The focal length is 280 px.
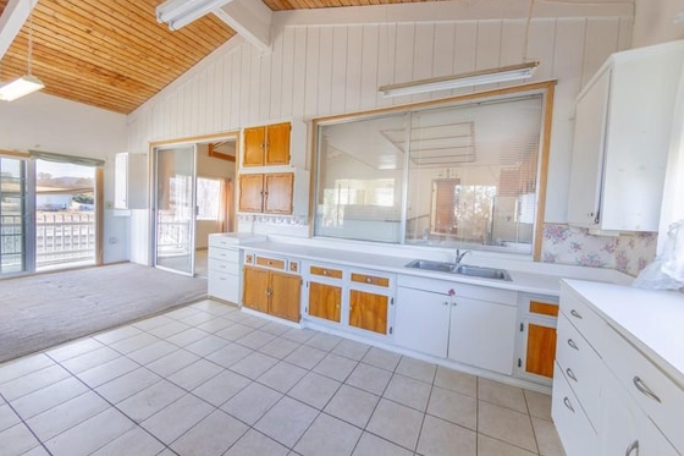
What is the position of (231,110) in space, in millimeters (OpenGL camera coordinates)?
(-1705, 1831, -4428)

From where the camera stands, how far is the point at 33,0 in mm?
3071

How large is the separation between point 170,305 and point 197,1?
333 cm

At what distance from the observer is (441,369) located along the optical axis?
7.85ft

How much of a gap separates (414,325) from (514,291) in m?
0.89

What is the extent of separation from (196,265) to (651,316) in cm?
628

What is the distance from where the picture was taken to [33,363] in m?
2.40

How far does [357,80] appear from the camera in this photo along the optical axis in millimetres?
3306

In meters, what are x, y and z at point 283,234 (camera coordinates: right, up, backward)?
(-0.81, -0.08, -3.99)

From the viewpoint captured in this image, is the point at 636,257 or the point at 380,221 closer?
the point at 636,257

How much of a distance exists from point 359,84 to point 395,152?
0.92 m

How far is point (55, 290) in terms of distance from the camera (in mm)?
4211

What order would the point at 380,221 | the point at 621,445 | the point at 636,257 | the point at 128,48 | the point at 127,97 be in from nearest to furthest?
the point at 621,445 < the point at 636,257 < the point at 380,221 < the point at 128,48 < the point at 127,97

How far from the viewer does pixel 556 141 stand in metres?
2.37

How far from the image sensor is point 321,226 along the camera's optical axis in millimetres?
3757

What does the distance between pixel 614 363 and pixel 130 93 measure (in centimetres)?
724

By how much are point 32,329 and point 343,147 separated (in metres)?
3.81

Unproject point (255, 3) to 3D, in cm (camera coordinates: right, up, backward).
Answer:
(-110, 291, -365)

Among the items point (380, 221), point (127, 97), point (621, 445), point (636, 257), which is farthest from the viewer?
point (127, 97)

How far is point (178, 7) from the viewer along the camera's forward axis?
2.30m

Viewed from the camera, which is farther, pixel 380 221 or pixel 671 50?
pixel 380 221

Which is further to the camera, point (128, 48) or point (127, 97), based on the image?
point (127, 97)

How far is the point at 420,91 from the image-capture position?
7.77ft
